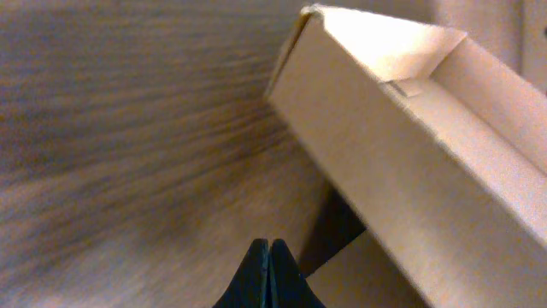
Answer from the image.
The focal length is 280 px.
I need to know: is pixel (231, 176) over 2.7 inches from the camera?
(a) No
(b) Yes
(b)
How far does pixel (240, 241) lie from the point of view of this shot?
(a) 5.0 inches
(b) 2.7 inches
(a)
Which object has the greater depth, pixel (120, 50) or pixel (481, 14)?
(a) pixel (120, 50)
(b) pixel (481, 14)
(b)
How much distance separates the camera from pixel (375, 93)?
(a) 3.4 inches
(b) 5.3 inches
(a)
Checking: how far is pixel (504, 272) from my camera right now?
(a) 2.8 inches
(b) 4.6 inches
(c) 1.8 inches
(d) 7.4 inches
(a)
